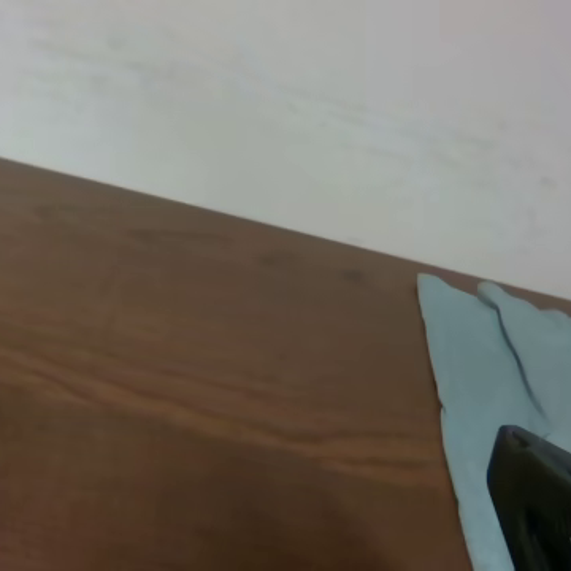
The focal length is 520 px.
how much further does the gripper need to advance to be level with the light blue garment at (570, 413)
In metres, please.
Around 0.262 metres.
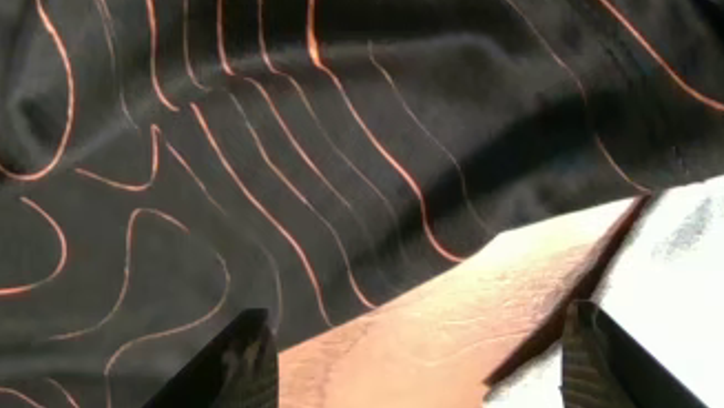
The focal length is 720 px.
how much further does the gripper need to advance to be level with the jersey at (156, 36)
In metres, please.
Around 0.068 metres.
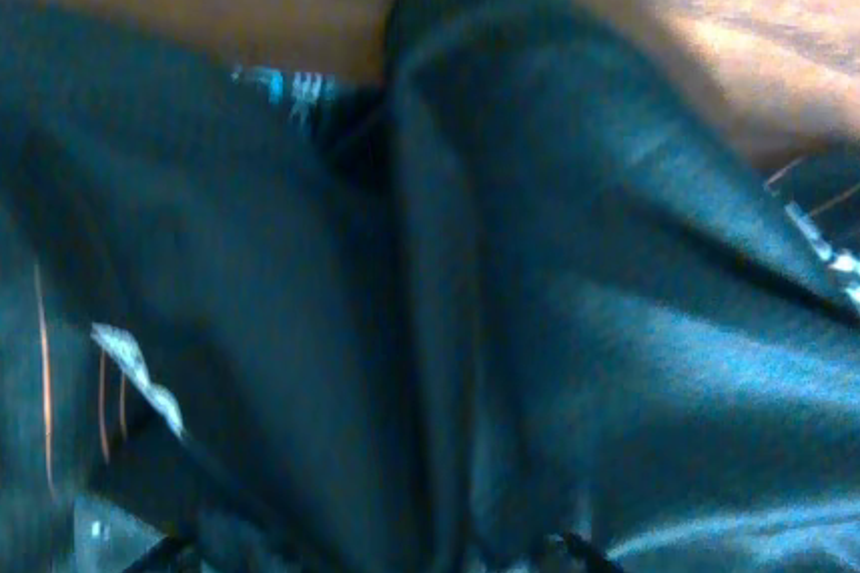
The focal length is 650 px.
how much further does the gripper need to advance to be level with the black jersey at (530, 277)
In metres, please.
Around 0.046 metres.
